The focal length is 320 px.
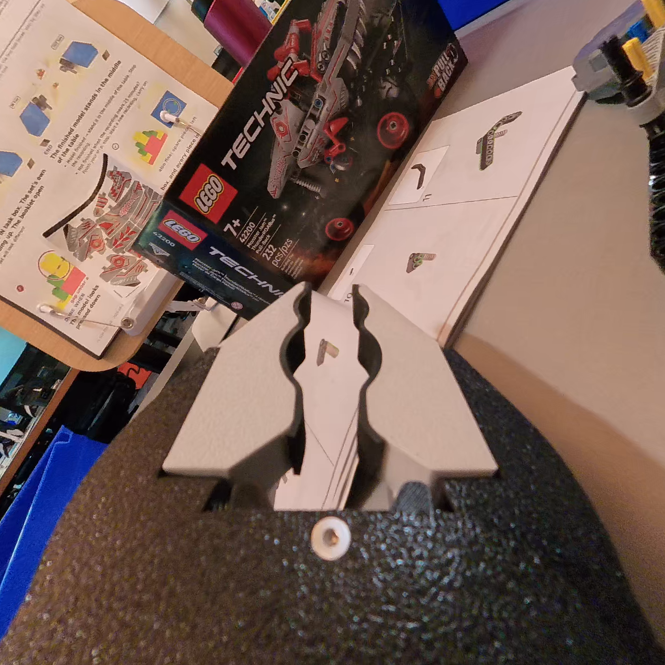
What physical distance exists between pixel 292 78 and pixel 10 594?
14.41 inches

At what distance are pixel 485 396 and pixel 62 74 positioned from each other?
46.9 centimetres

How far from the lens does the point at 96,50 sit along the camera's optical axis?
30.8cm

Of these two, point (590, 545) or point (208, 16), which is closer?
point (590, 545)

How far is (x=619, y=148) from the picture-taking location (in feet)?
0.484

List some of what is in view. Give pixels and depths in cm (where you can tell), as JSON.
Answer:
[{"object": "open instruction booklet", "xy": [467, 208], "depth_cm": 19.9}, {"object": "model", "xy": [651, 44]}, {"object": "printed sheet", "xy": [36, 146], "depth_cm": 31.0}]

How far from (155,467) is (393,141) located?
30.4cm

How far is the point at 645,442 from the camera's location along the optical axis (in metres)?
0.101

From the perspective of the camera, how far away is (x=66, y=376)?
1418 mm

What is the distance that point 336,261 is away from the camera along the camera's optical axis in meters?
0.294

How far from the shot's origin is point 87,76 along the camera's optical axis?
1.015 ft

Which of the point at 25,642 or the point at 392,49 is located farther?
the point at 392,49

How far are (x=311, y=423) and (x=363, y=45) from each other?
0.283 metres

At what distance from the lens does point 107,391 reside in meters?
2.065

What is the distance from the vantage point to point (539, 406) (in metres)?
0.126

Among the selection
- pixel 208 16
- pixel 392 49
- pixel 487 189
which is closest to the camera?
pixel 487 189

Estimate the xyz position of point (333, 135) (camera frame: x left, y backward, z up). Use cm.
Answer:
(0.0, -25.1, 15.9)

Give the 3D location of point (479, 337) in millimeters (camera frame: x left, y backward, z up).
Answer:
(-73, -158, -2)
